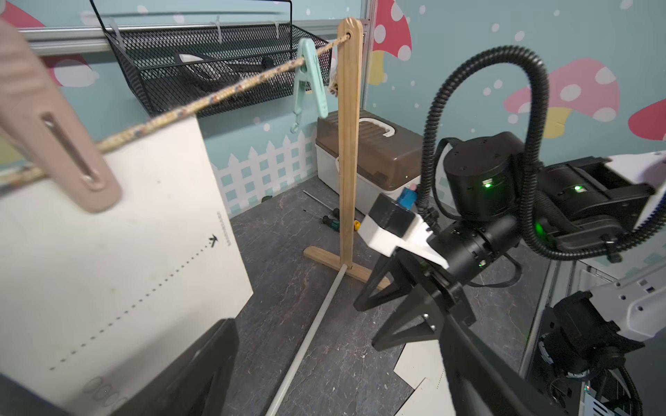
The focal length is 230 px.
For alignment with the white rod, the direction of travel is left.
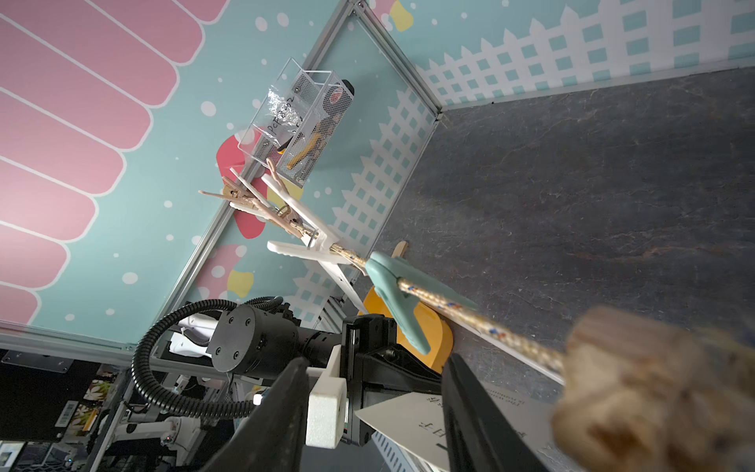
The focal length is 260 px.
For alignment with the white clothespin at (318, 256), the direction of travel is left.
